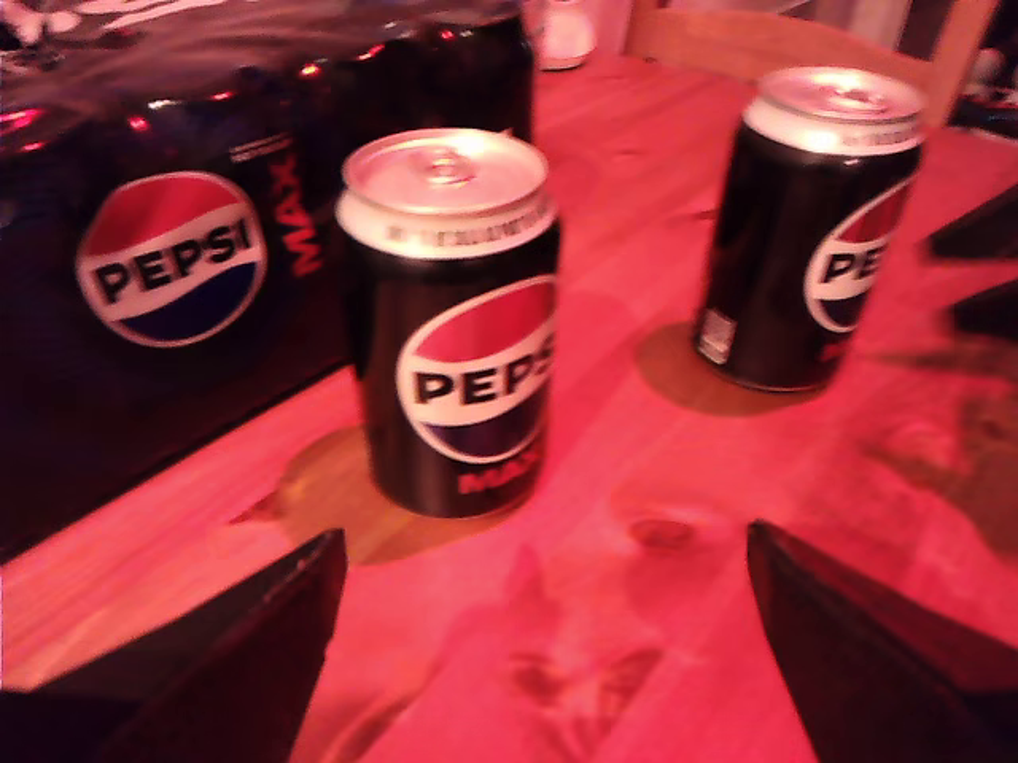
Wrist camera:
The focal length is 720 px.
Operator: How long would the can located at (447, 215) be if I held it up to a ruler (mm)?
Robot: roughly 120 mm
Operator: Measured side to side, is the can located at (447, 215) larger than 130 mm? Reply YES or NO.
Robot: NO
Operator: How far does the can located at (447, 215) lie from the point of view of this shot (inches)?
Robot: roughly 7.0 in
